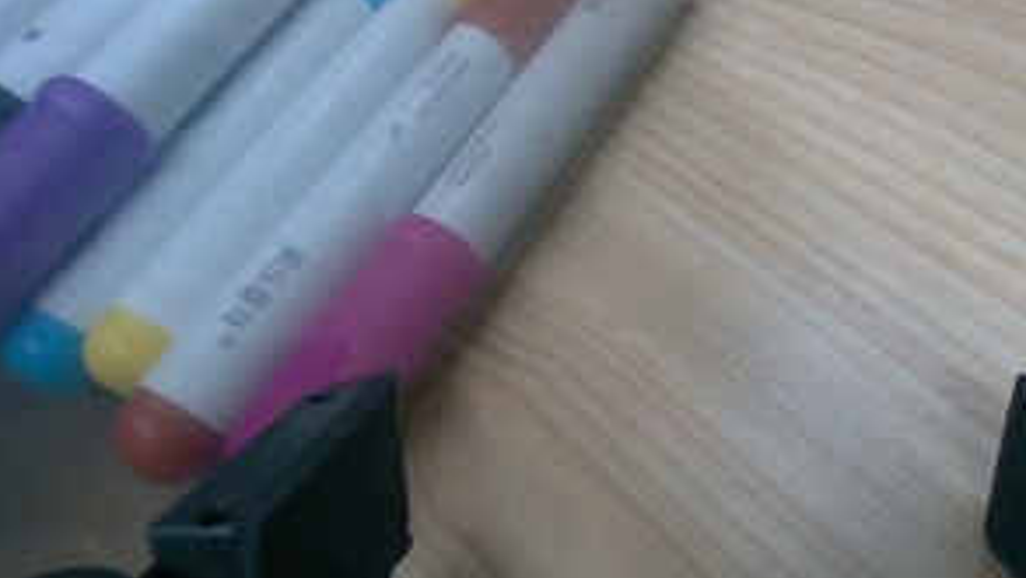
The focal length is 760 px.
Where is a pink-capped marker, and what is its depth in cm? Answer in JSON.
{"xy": [390, 324], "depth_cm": 10.2}
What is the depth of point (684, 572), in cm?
10.6
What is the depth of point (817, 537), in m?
0.107
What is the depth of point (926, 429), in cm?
11.3
